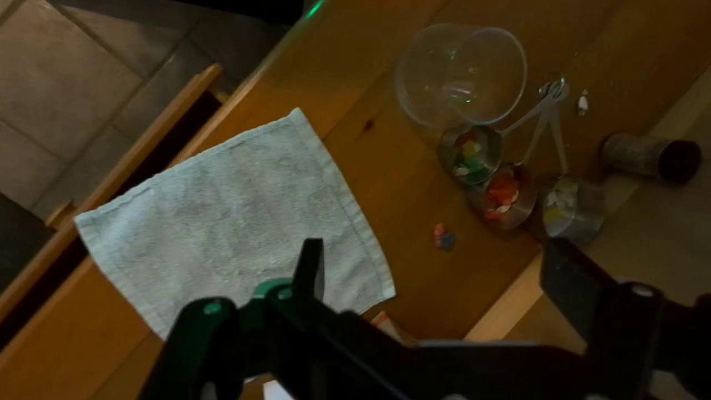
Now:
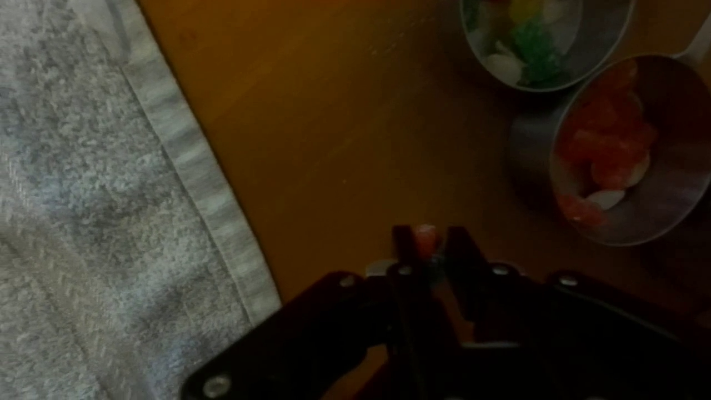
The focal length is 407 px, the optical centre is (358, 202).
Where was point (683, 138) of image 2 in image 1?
[527, 186]
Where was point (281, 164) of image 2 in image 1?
[387, 215]
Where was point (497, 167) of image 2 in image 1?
[463, 203]
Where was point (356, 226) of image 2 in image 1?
[414, 233]
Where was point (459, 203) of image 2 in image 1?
[450, 218]
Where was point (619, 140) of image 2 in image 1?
[505, 189]
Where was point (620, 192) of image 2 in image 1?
[508, 205]
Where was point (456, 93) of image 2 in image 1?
[446, 179]
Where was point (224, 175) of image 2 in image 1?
[368, 223]
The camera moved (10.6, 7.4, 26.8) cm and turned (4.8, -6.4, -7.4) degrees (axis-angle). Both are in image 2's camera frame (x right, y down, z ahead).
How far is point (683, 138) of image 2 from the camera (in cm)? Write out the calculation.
Same point in image 1: (527, 186)
Lens distortion: small
Corrected for the turn = (527, 186) rotated by (-4.8, 6.4, 7.4) degrees = (582, 246)
Shift in y = 246 - 138 = 108 px
Pixels from centre = 246 - 202 = 44 px
Depth = (focal length × move down - pixels from centre × move ahead) / shift = (407 × 7.4 - 44 × 26.8) / 108 = (3011.8 - 1179.2) / 108 = 1832.6 / 108 = 17.0 cm
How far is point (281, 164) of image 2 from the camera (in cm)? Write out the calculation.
Same point in image 1: (387, 215)
Lens distortion: small
Corrected for the turn = (387, 215) rotated by (-4.8, 6.4, 7.4) degrees = (429, 256)
Shift in x = 429 - 281 = 148 px
Pixels from centre = 429 - 358 = 71 px
Depth = (focal length × move right - pixels from centre × move ahead) / shift = (407 × 10.6 - 71 × 26.8) / 148 = (4314.2 - 1902.8) / 148 = 2411.4 / 148 = 16.3 cm
